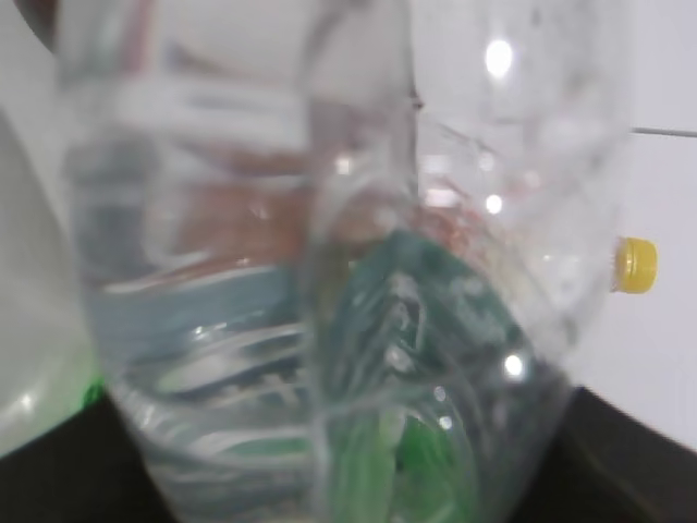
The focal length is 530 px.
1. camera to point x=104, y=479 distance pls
~2.5 in
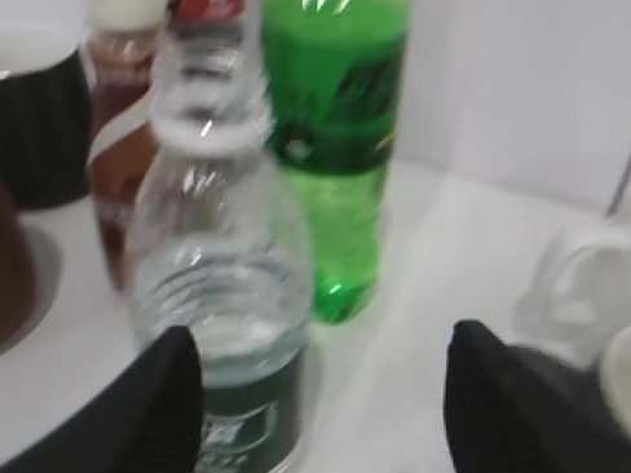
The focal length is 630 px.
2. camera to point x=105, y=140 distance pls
~11.0 in
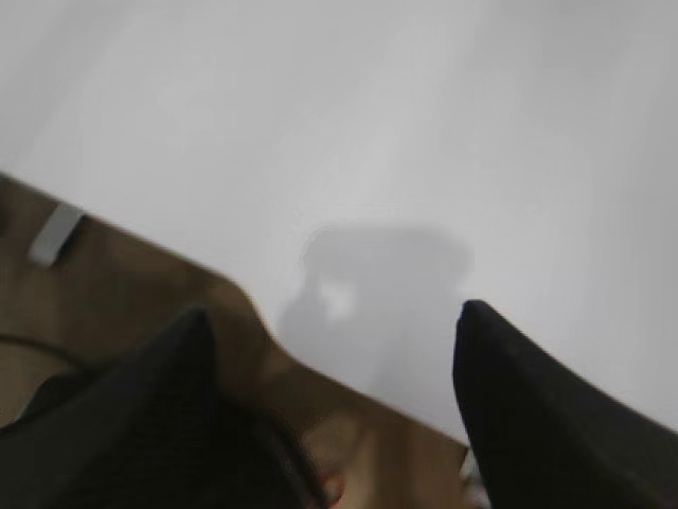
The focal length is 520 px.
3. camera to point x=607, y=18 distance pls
~11.6 in
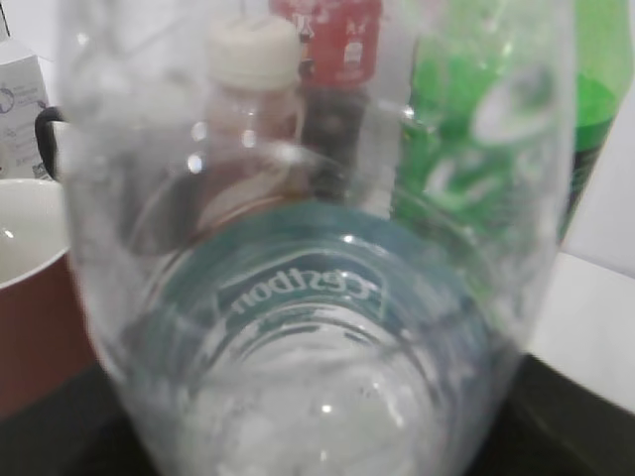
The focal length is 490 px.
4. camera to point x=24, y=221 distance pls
~8.9 in
